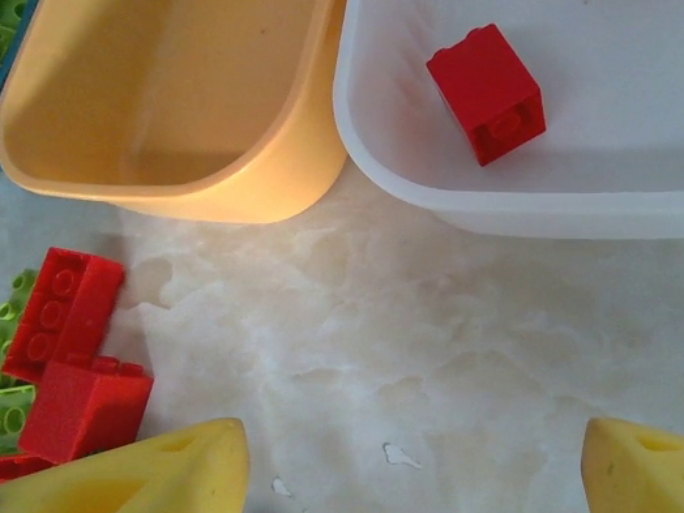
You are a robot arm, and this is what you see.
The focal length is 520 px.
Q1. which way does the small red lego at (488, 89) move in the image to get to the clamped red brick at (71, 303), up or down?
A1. down

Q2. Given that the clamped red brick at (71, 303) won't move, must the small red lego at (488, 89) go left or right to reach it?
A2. left

